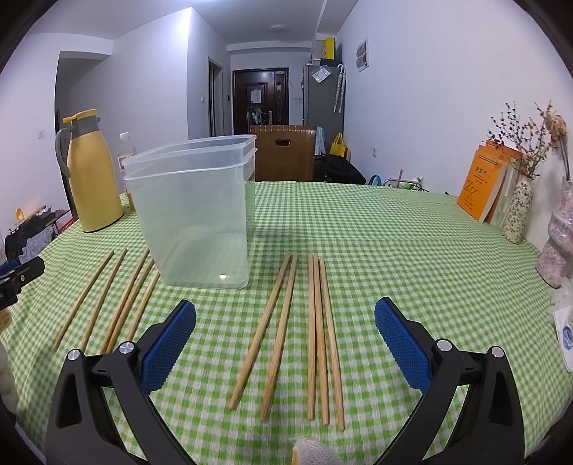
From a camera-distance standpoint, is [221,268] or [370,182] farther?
[370,182]

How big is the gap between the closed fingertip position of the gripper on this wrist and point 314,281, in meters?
0.164

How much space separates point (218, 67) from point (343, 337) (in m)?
4.354

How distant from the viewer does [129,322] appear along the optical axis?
213mm

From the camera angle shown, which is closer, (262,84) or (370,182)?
(370,182)

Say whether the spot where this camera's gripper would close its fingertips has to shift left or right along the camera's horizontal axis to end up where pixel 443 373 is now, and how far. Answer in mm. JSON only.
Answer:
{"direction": "right", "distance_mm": 51}

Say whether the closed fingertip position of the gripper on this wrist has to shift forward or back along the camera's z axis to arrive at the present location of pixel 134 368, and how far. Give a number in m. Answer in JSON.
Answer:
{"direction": "back", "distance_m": 0.073}

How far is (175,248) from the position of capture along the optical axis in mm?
246

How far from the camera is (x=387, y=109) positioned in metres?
1.383

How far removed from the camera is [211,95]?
9.714ft

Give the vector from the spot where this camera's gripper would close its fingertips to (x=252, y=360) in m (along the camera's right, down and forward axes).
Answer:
(-0.033, 0.083, 0.059)

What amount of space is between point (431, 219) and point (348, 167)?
1.531 meters

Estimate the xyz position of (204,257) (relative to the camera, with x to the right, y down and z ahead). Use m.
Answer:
(-0.097, 0.025, 0.254)

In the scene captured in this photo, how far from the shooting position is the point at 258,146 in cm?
124.1

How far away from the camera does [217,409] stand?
0.141 meters

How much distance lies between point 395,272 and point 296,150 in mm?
1090

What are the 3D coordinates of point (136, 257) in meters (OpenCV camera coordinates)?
(-0.269, 0.036, 0.335)

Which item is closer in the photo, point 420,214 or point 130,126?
point 420,214

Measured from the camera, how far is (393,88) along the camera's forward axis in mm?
1212

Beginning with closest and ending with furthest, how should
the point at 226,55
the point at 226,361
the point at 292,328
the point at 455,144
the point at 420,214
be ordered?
the point at 226,361 < the point at 292,328 < the point at 420,214 < the point at 455,144 < the point at 226,55

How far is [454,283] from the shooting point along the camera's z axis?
10.68 inches

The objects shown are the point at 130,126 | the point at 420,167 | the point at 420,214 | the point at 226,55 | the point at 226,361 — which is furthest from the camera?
the point at 226,55

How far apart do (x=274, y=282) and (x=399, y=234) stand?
0.922 feet

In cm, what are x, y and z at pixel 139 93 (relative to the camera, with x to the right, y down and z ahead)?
(-193.7, -190.5, 198.5)

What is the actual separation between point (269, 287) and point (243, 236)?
0.259 feet

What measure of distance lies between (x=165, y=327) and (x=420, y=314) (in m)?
0.274

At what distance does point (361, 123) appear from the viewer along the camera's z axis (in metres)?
2.014
